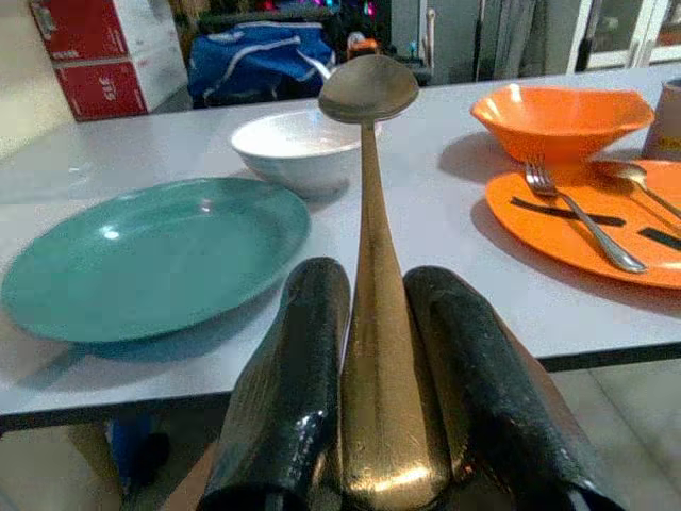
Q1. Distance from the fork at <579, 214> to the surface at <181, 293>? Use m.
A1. 0.311 meters

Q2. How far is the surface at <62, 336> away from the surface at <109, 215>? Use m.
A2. 0.143 meters

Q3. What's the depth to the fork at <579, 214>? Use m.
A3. 0.345 meters

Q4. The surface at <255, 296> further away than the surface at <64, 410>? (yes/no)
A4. yes

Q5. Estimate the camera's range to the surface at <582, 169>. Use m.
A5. 0.423 meters

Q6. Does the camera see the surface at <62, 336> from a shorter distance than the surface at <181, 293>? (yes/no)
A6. yes

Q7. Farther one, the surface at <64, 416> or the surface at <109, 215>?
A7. the surface at <109, 215>

